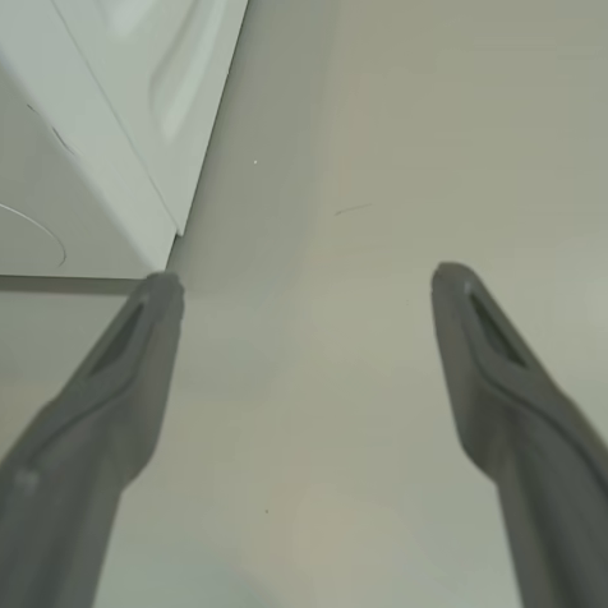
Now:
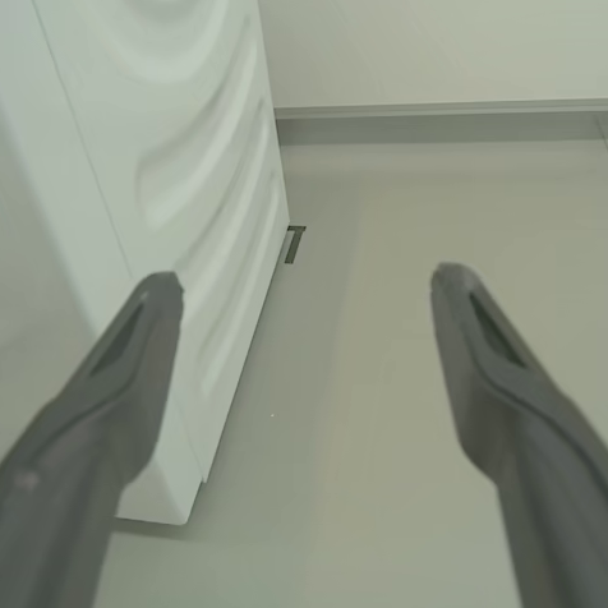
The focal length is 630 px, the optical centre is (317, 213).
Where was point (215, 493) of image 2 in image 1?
[192, 241]
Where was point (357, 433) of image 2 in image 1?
[352, 170]
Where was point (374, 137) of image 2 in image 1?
out of view
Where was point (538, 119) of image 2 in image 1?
out of view
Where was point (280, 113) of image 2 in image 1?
out of view
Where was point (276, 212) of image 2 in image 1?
out of view
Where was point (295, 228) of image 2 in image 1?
out of view
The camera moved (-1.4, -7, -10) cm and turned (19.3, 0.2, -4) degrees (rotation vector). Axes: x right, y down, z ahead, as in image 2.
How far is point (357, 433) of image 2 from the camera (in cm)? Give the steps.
Same point in image 1: (352, 170)
Lens distortion: small
Without the rotation = (352, 170) rotated by (-19.3, -0.2, 4) degrees = (346, 389)
Shift in y = 389 - 433 = -44 px
Pixels from centre = 389 - 213 = 176 px
Depth = (focal length * move down - pixels from centre * move ahead) / shift = (630 * (-7) - 176 * (-10)) / (-44) = (-4410 - (-1760)) / (-44) = -2650 / (-44) = 60.2 cm
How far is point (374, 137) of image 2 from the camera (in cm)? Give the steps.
Same point in image 1: out of view, so can't triangulate
Depth ~ 106.5 cm
